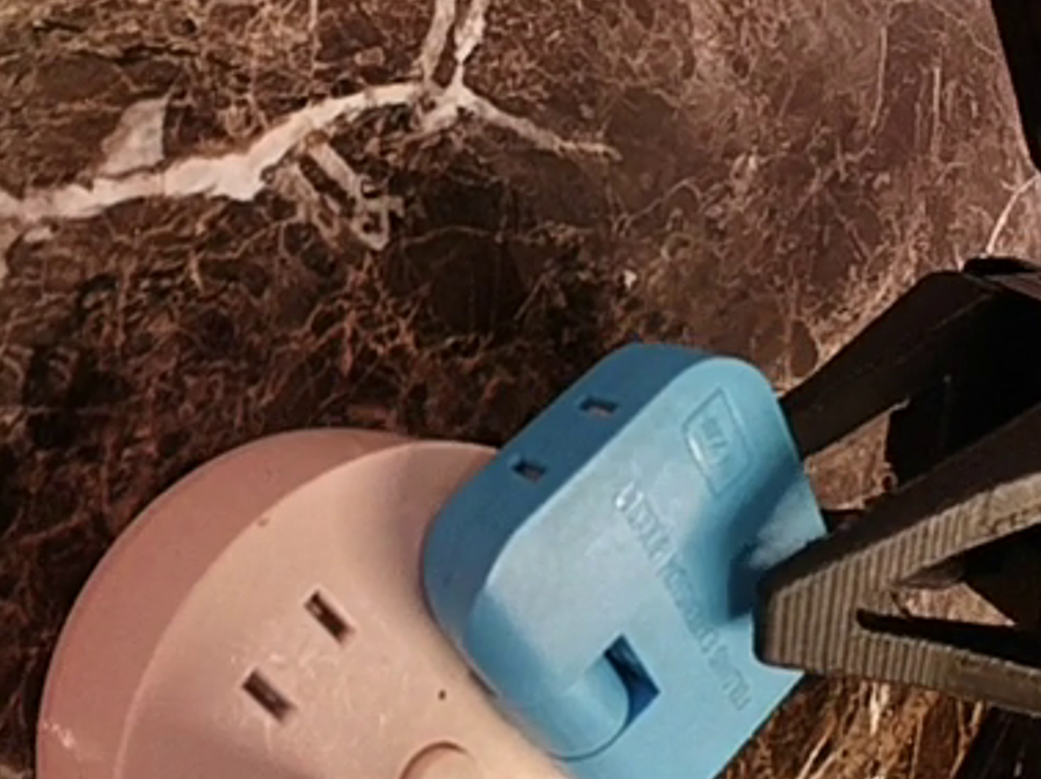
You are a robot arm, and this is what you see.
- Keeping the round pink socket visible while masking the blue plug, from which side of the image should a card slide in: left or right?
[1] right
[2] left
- 1
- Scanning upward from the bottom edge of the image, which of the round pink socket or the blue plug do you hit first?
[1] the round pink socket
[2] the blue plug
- 1
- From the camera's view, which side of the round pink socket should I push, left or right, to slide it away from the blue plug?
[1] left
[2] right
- 2
